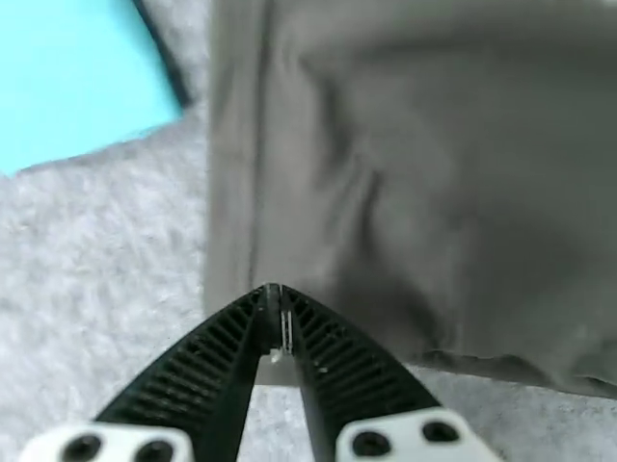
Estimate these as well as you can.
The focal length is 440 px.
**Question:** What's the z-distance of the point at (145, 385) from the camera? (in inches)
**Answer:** 3.4 inches

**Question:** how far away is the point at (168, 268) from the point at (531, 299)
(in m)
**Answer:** 0.149 meters

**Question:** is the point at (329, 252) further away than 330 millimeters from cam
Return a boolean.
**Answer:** False

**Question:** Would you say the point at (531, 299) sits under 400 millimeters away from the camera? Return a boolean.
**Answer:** True

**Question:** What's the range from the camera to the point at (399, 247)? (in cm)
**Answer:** 17.2 centimeters

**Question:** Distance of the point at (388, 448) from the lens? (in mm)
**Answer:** 73 millimeters

